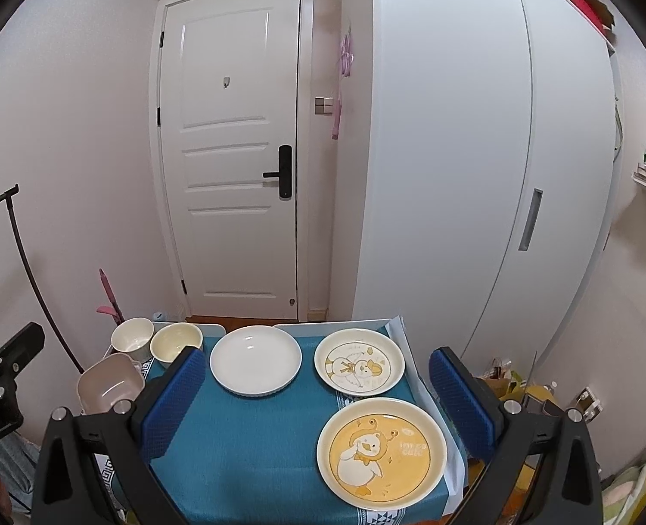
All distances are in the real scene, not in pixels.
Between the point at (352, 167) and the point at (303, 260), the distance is 899 millimetres.
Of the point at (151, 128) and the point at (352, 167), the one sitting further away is the point at (151, 128).
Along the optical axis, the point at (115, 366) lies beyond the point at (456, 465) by 101 millimetres.
